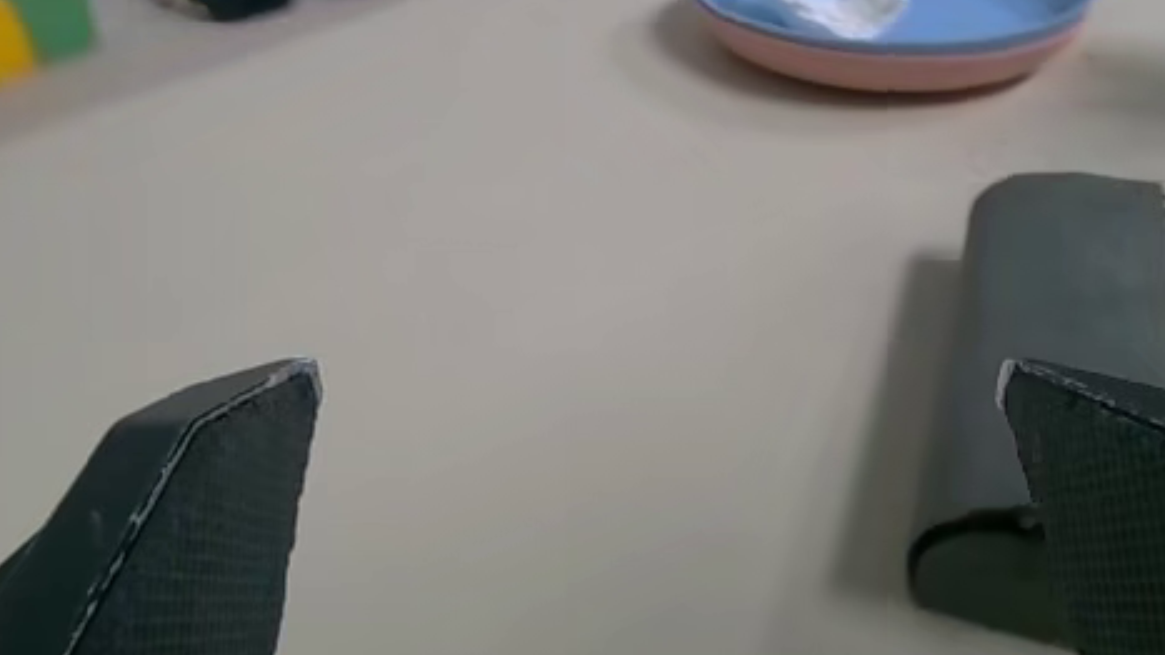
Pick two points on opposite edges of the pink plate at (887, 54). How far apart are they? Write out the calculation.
Actual span ≈ 14.0 cm
Endpoints: (726, 47), (1046, 62)
Span in the image = √((1046 − 726)² + (62 − 47)²) = 320 px
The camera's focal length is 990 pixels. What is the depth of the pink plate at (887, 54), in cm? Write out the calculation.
Depth = focal length × actual span / span in the image = 990 × 14.0 / 320 = 43.3 cm
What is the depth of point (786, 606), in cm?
21.6
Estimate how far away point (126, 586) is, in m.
0.062
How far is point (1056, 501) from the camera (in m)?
0.092
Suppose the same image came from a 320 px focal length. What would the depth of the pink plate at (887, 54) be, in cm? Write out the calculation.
Depth = focal length × actual span / span in the image = 320 × 14.0 / 320 = 14.0 cm
